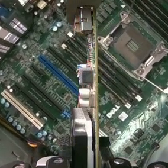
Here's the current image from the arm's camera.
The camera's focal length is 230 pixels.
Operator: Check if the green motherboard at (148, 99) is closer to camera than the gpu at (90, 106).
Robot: No
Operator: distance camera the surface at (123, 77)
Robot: 38.4 cm
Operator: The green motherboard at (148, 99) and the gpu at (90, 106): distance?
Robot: 26.0 cm
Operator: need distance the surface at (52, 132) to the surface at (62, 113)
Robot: 3.8 cm
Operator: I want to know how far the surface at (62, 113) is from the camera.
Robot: 37.8 cm
